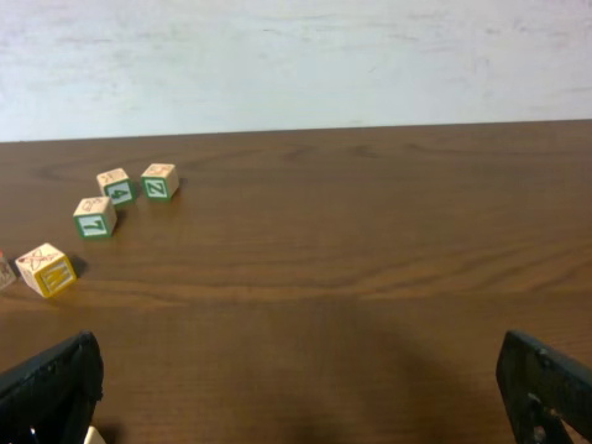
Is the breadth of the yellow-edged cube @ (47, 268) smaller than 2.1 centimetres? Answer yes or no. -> no
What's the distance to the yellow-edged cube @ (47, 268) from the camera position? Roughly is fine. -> 33 centimetres or so.
